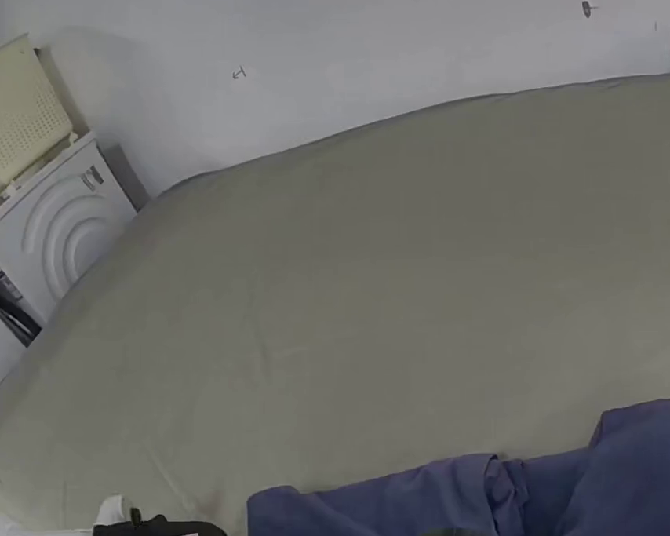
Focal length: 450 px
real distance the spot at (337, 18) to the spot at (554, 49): 0.568 meters.
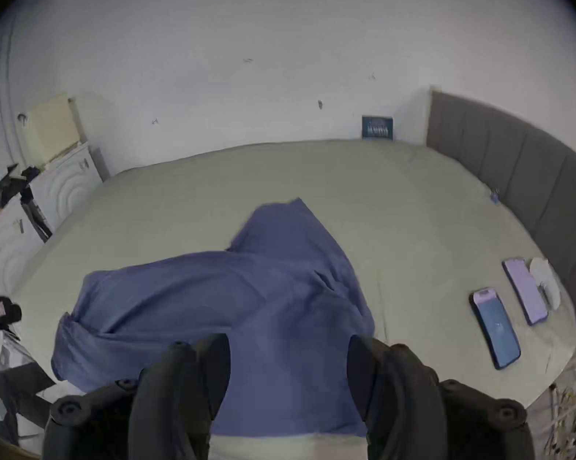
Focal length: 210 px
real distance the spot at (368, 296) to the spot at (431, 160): 0.715 meters.
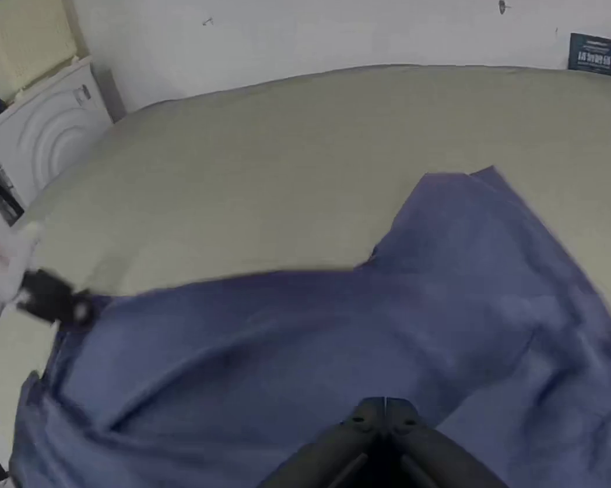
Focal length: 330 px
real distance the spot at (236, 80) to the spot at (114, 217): 0.795 meters.
